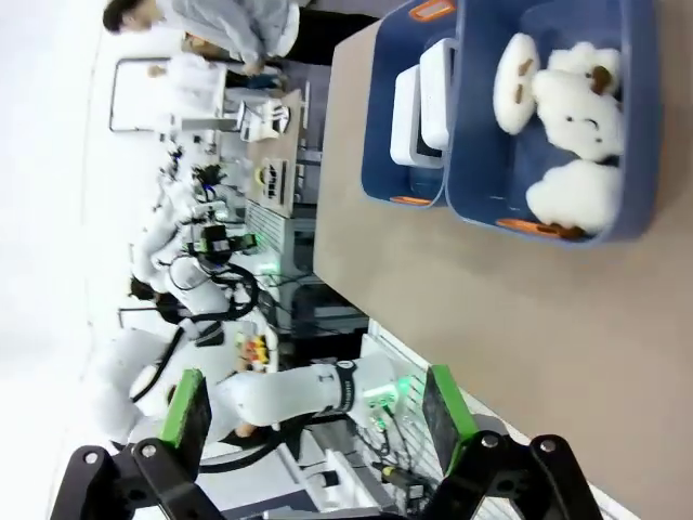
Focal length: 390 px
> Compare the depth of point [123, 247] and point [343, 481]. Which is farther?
Point [123, 247]
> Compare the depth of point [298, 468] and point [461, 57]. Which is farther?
Point [298, 468]
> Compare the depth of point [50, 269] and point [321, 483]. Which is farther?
Point [50, 269]
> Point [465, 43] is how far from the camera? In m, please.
0.356 m
